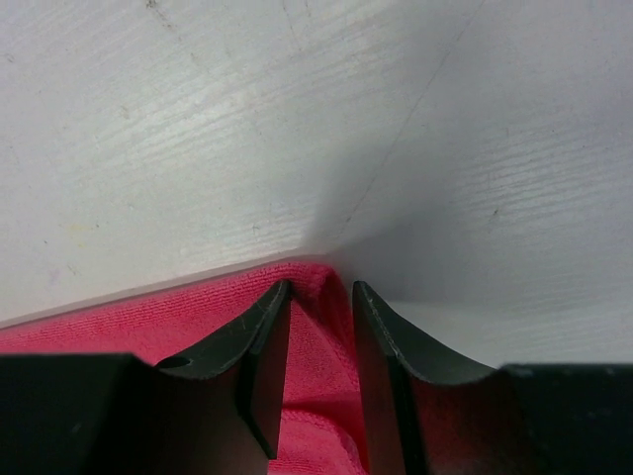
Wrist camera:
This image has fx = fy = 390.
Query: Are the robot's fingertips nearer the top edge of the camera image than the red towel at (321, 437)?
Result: yes
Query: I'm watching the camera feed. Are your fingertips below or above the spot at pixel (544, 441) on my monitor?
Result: above
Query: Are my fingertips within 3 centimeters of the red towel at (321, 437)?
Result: no
